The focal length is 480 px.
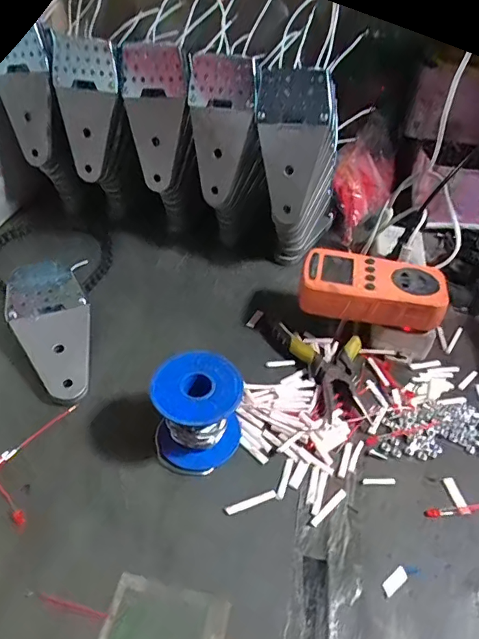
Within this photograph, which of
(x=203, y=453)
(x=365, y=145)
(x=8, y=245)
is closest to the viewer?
(x=203, y=453)

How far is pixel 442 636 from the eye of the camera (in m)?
0.282

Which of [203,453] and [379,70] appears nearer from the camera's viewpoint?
[203,453]

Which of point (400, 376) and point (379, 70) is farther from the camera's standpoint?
point (379, 70)

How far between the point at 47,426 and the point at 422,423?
299 mm

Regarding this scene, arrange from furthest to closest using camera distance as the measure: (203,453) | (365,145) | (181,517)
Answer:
(365,145)
(203,453)
(181,517)

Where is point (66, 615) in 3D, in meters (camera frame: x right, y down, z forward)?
(-0.100, 0.170, 0.278)

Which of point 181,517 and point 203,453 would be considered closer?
point 181,517

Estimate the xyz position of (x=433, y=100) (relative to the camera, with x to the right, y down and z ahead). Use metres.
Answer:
(0.228, -0.256, 0.564)

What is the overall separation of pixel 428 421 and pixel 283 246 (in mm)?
245

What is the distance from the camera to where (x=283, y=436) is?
377 millimetres

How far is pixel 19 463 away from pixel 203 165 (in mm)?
321

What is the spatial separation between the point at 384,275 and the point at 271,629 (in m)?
0.289

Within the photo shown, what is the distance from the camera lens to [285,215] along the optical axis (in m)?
0.483

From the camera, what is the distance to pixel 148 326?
1.526 feet

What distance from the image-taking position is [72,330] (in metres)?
0.424

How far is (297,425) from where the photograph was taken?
1.249ft

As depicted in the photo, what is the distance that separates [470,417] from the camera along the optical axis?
0.403m

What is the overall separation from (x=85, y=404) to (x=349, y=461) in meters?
0.211

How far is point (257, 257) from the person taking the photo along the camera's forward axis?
1.832ft

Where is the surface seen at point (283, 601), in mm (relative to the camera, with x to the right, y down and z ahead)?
(26, 170, 290)

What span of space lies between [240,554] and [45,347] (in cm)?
23.0

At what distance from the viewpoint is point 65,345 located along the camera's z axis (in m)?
0.413
